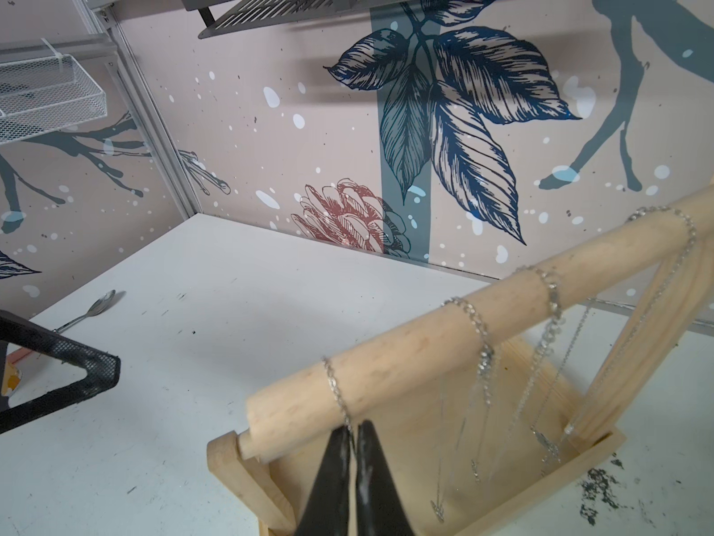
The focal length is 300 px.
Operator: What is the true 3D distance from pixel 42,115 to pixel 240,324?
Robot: 17.5 inches
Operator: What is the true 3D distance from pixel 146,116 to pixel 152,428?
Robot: 24.4 inches
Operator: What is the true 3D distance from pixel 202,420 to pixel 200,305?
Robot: 8.0 inches
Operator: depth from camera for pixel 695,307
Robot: 6.7 inches
